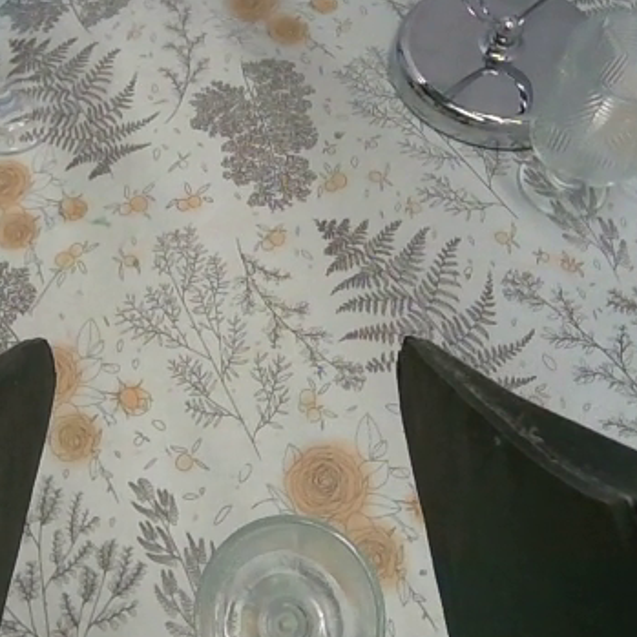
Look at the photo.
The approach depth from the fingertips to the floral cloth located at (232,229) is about 23 cm.
